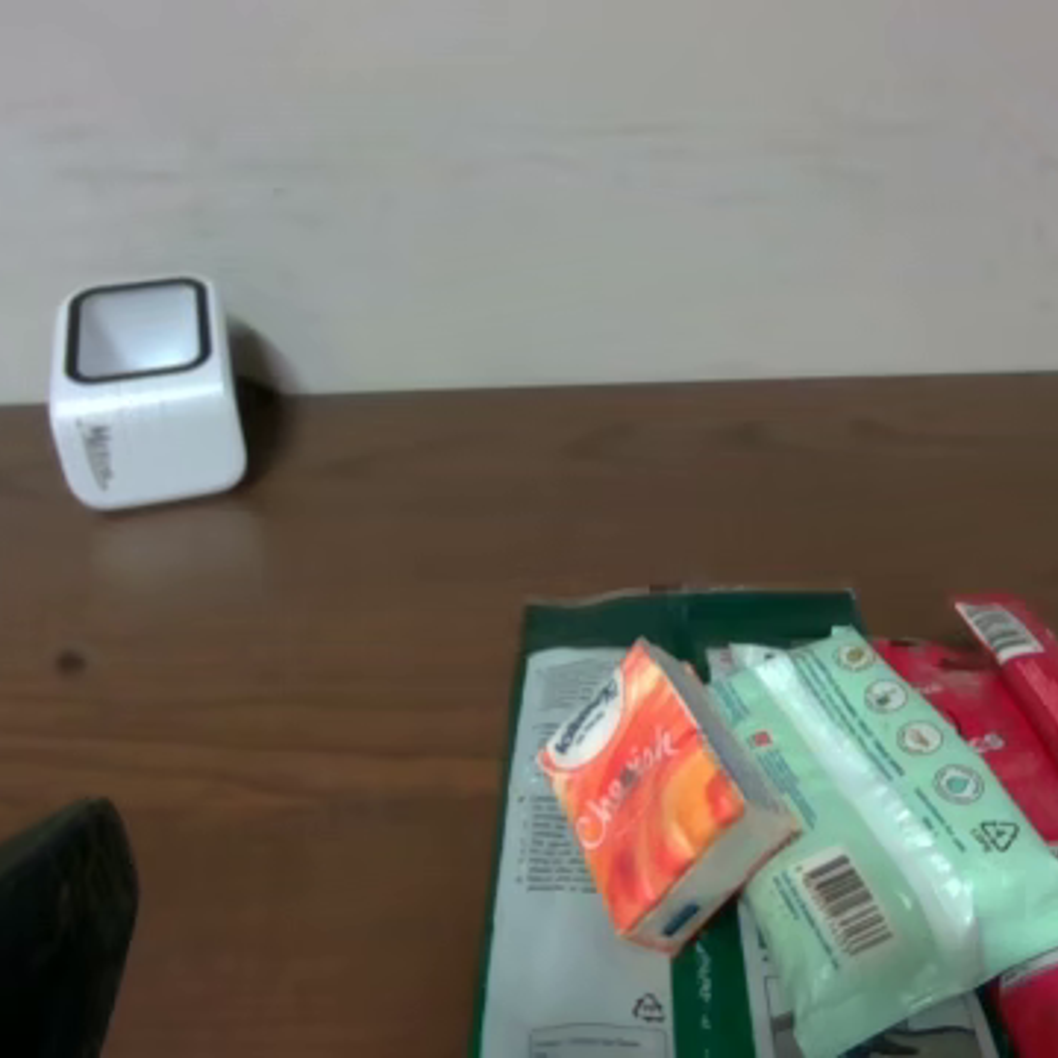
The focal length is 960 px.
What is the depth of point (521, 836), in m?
0.292
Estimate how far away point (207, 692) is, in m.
0.369
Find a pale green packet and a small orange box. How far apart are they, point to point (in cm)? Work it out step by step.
Pale green packet: at (918, 894), depth ≈ 23.9 cm
Small orange box: at (677, 812), depth ≈ 24.7 cm
Gap across the image ≈ 6.3 cm
Depth gap = 24.7 - 23.9 = 0.8 cm
Straight-line distance = √(gap across the image² + depth gap²) = √(6.3² + 0.8²) = 6.4 cm
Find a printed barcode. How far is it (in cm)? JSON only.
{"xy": [833, 883], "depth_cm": 24.5}
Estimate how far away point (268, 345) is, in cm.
59.7
